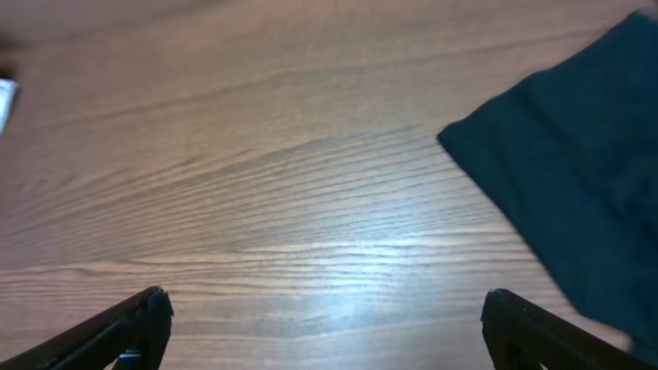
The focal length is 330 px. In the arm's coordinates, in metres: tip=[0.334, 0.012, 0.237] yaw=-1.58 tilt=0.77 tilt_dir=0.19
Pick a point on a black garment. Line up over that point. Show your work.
Black garment: pixel (553, 147)
Going straight down, the gripper lands at: (374, 298)
Error right in the picture ≈ 0.182 m
Error up in the picture ≈ 0.143 m
Picture right, in the arm's axes = (cos(yaw), sin(yaw)) = (cos(-1.58), sin(-1.58)) = (-0.009, -1.000)
Picture up, in the arm's axes = (-sin(yaw), cos(yaw)) = (1.000, -0.009)
Move = error right * picture right + error up * picture up = 0.182 * (-0.009, -1.000) + 0.143 * (1.000, -0.009) = (0.141, -0.183) m
Target = tip + move = (0.334, 0.012) + (0.141, -0.183) = (0.475, -0.171) m
Length of the move = sqrt(0.141^2 + (-0.183)^2) = 0.231 m
Lined up before the move (within 0.02 m)? 0.231 >= 0.02, so no
